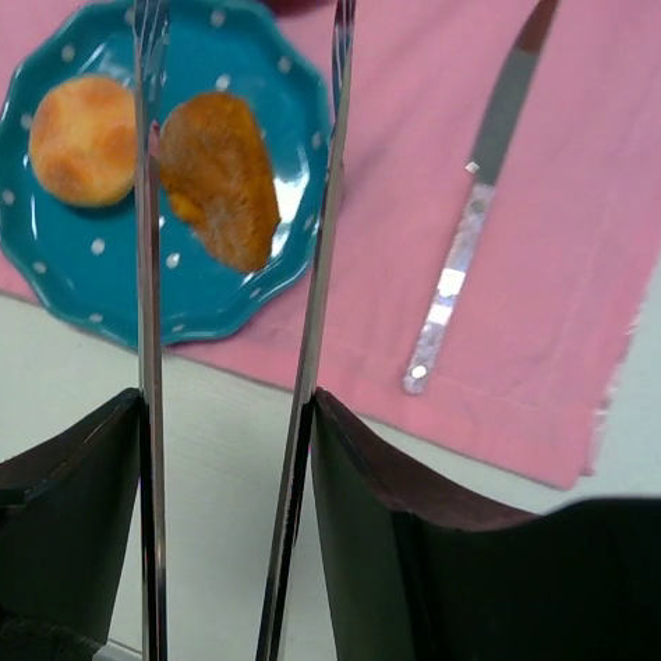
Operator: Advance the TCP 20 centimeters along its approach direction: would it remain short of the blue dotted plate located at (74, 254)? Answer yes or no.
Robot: No
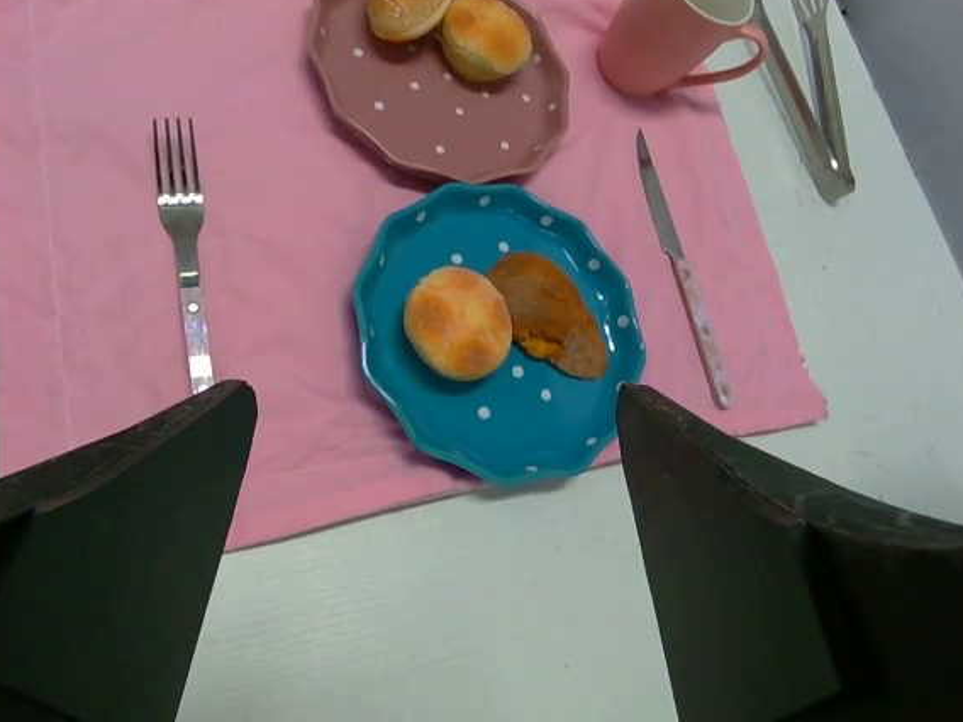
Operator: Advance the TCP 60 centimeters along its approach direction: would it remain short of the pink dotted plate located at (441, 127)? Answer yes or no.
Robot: No
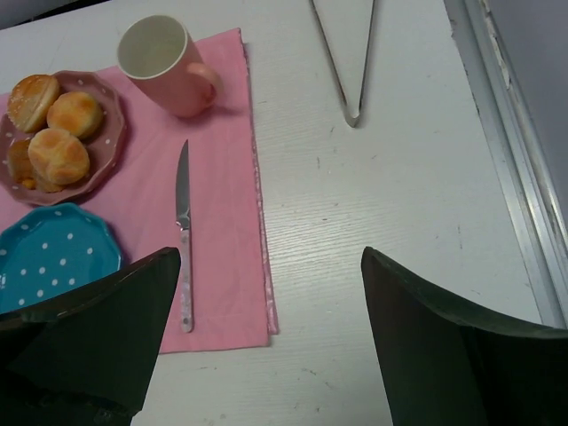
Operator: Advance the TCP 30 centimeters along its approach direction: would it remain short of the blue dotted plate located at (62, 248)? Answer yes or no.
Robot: No
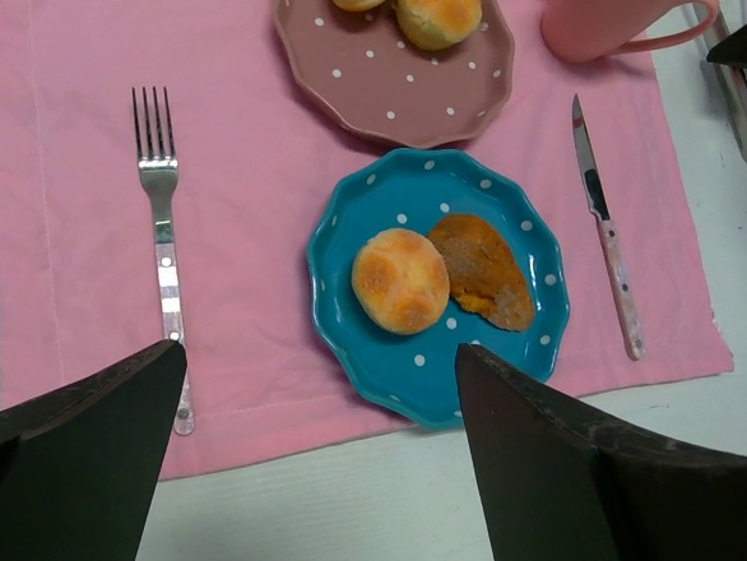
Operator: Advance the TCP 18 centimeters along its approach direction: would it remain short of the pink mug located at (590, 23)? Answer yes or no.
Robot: Yes
